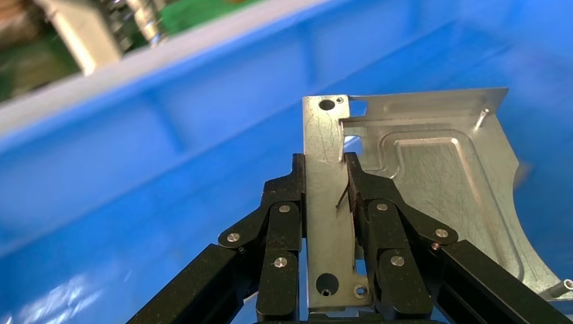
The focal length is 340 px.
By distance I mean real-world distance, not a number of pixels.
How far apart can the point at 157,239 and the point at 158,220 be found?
16 millimetres

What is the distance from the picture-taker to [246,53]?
274 millimetres

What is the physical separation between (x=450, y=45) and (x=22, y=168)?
0.402 m

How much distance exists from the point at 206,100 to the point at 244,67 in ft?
0.137

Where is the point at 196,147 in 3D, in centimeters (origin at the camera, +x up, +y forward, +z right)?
(1.3, 30.4, -8.0)

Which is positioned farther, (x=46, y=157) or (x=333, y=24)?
(x=333, y=24)

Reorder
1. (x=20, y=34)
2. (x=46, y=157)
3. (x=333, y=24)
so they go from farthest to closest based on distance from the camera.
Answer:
(x=20, y=34) > (x=333, y=24) > (x=46, y=157)

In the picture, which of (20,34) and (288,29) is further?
(20,34)

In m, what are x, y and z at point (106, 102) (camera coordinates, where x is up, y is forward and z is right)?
(0.042, 0.243, -0.127)

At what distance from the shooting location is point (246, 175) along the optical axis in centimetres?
28.5

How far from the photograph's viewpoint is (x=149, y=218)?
0.275 metres

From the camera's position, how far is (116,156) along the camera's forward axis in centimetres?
27.2

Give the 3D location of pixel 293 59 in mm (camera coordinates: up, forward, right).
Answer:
(92, 300, 6)

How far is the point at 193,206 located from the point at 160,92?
0.092m

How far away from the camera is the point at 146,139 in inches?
10.86

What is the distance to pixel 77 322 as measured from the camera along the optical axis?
9.13 inches

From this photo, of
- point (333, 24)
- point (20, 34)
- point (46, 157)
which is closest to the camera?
point (46, 157)

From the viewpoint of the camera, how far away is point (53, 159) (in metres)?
0.248

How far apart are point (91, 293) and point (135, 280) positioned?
1.24 inches

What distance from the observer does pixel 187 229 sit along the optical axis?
0.861 feet

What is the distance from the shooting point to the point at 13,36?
2725 mm

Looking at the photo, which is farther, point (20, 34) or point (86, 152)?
point (20, 34)

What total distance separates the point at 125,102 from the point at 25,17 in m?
3.308
